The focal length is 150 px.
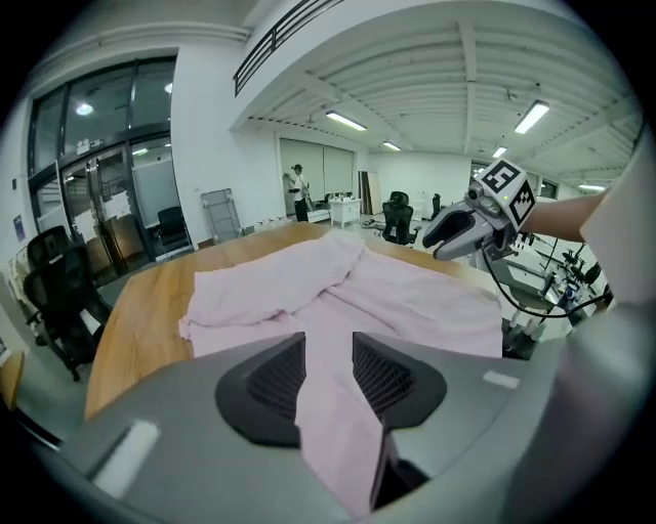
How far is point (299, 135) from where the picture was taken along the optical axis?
3.563m

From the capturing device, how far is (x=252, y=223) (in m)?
3.479

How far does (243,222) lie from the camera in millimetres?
3300

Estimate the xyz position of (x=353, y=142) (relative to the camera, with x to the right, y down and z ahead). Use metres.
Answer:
(1.001, -4.389, 4.967)

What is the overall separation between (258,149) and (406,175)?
206.22 inches

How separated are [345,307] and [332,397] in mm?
164

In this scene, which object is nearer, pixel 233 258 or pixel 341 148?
pixel 233 258

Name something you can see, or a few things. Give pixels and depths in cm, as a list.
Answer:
- shirt (334, 307): 29.8 cm

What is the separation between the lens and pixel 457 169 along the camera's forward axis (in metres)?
3.945

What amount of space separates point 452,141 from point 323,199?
444.3 cm

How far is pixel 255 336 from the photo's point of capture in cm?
23.8

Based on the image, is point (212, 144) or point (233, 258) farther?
point (212, 144)

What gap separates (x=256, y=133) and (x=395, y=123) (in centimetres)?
330.4

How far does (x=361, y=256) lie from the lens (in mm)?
483

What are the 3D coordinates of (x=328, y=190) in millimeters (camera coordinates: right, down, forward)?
(71, -2360, 5066)

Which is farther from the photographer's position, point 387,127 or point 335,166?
point 335,166

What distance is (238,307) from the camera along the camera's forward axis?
0.900ft

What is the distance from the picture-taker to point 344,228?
4.522 metres
